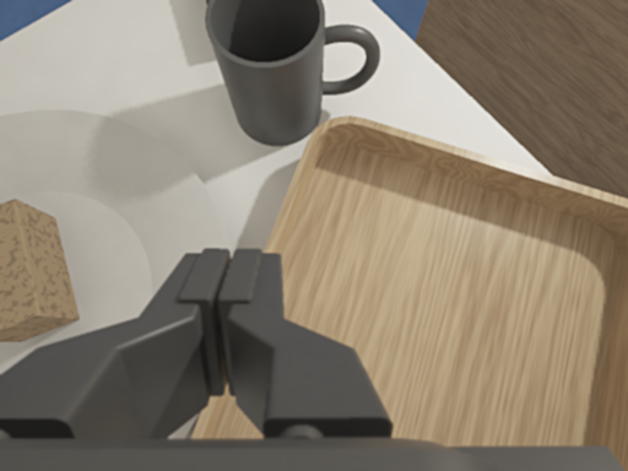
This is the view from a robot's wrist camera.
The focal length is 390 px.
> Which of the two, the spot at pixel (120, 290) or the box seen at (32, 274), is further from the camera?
spot at pixel (120, 290)
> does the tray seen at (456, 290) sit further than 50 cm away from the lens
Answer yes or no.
No.
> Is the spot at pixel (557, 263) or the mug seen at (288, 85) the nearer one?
mug seen at (288, 85)
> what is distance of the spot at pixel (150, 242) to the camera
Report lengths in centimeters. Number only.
26.3
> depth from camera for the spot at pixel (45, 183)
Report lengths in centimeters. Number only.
27.4
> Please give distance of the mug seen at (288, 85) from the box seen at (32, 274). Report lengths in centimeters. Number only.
18.1
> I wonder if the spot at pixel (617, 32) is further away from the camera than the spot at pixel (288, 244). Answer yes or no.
Yes.
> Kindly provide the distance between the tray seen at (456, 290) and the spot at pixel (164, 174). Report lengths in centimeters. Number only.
21.2
